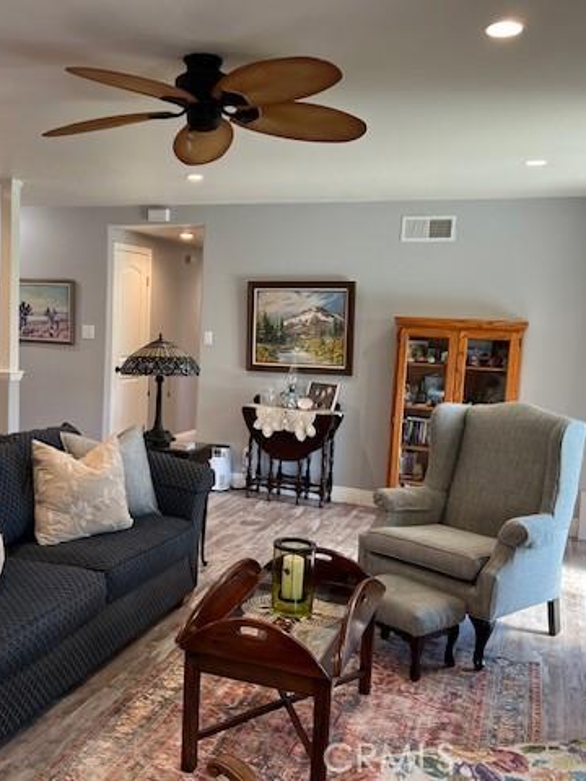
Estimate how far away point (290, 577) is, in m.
2.596
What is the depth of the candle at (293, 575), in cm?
259.0
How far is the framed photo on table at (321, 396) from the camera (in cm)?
580.9
